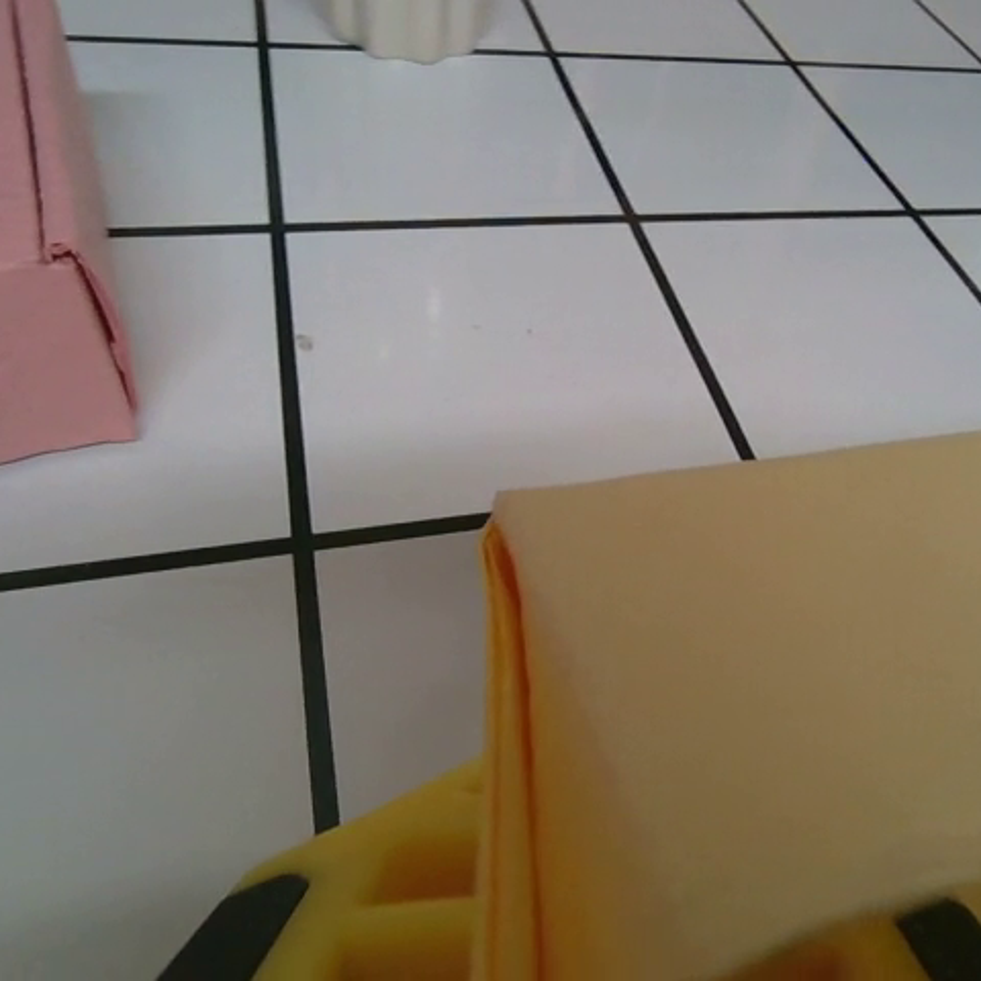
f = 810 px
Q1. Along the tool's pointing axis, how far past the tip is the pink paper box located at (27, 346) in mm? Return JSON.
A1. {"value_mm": 68}

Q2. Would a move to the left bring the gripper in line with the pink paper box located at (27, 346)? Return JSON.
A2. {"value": true}

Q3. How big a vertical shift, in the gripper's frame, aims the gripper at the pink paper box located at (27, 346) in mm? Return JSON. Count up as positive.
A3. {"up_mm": 33}

